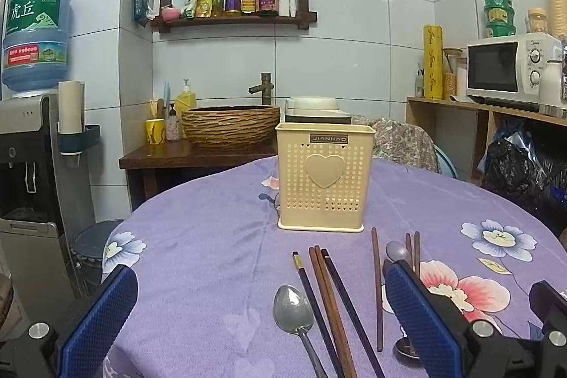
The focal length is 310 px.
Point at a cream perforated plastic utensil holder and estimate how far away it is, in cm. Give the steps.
Position in the image: (325, 160)
Opposite edges: (321, 230), (325, 124)
Size in the image = sqrt((325 - 321)**2 + (230 - 124)**2) = 106 px
Physical size ~ 16.0 cm
Distance = focal length * physical size / size in the image = 310 * 16.0 / 106 = 46.8 cm
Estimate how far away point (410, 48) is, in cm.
139.1
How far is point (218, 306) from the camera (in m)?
0.295
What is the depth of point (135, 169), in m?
1.129
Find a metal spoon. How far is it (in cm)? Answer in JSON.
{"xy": [292, 308], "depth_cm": 26.6}
